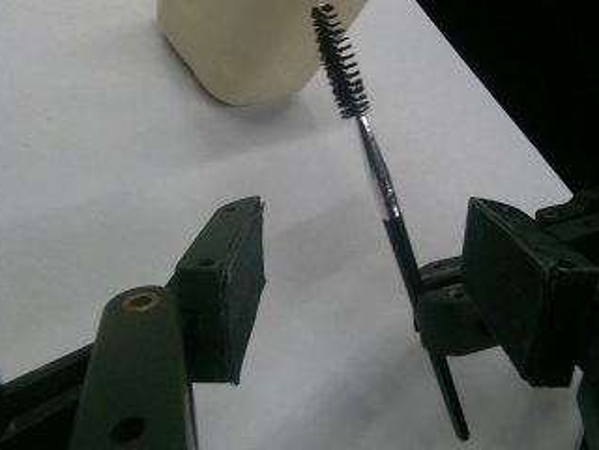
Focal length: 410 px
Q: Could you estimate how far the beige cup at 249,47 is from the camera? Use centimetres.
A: approximately 20.3 cm
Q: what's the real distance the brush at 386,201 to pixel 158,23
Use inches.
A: approximately 8.0 in
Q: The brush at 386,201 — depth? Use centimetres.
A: approximately 11.5 cm
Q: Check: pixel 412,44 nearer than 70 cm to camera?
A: yes
